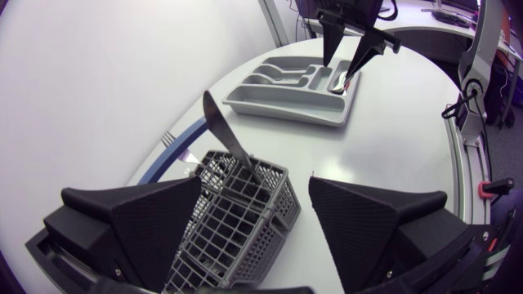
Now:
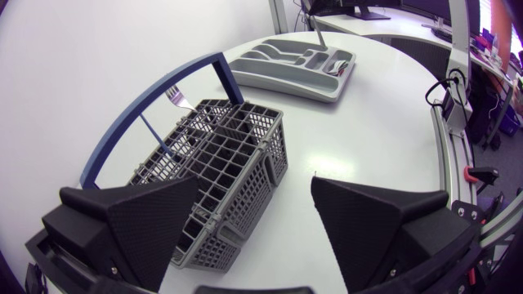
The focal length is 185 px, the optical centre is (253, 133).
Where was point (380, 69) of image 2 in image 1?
[387, 75]
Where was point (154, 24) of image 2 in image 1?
[150, 60]
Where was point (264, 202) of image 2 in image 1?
[277, 246]
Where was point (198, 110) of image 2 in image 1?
[205, 163]
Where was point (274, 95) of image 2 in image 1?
[281, 124]
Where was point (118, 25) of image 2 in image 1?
[114, 67]
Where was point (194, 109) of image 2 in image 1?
[201, 163]
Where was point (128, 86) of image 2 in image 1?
[136, 125]
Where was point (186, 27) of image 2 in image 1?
[184, 56]
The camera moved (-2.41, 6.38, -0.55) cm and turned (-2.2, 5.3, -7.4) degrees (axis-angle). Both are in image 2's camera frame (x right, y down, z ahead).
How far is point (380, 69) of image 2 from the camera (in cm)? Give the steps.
Match in image 1: (387, 75)
Lens distortion: too large to triangulate
Depth by eye ≈ 46.5 cm
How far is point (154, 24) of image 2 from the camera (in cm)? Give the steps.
Match in image 1: (150, 60)
Lens distortion: too large to triangulate
Depth by eye ≈ 55.0 cm
